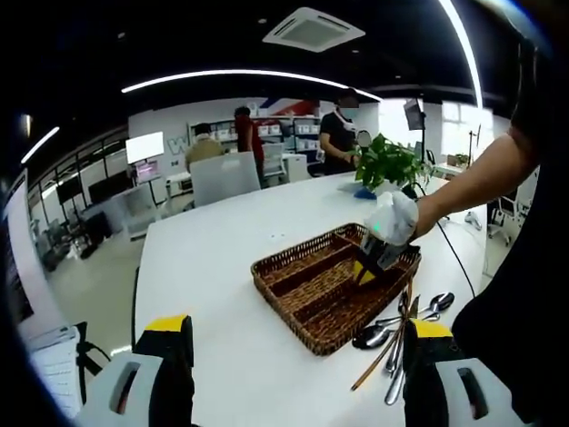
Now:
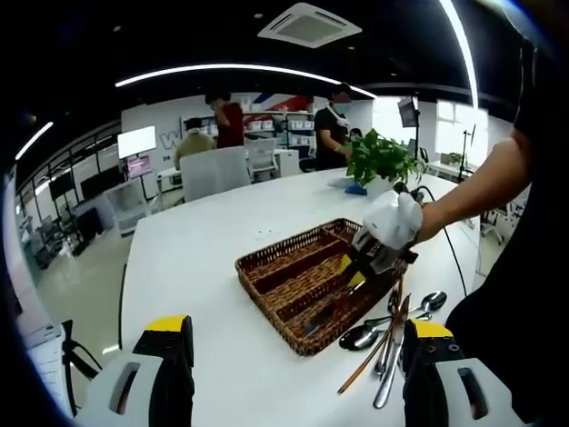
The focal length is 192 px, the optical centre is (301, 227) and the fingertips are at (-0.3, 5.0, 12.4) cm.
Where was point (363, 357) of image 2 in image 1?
[375, 355]
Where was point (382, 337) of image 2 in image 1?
[392, 336]
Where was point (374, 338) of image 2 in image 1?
[385, 337]
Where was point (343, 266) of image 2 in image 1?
[356, 270]
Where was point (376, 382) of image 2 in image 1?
[388, 380]
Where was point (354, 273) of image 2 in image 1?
[363, 274]
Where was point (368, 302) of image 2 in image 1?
[381, 304]
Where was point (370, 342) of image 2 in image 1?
[381, 341]
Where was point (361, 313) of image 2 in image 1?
[374, 314]
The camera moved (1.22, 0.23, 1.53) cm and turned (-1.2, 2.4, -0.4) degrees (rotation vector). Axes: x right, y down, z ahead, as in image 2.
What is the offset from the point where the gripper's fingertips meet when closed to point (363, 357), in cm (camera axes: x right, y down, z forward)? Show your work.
Same point in image 1: (375, 355)
Lens distortion: too large to triangulate
Depth by eye ~ 24.1 cm
Right of the camera ~ 9.8 cm
Down from the camera ~ 20.5 cm
From the fingertips = (right, down, depth) - fingertips = (9.8, 20.5, 24.1) - (-0.3, 5.0, 12.4) = (10.1, 15.5, 11.7) cm
Between the fingers? no
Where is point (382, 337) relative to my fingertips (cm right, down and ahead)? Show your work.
Same point in image 1: (392, 336)
Lens distortion: too large to triangulate
Depth by eye ~ 26.9 cm
Right of the camera ~ 13.8 cm
Down from the camera ~ 18.9 cm
From the fingertips = (right, down, depth) - fingertips = (13.8, 18.9, 26.9) - (-0.3, 5.0, 12.4) = (14.1, 13.9, 14.5) cm
Between the fingers? no
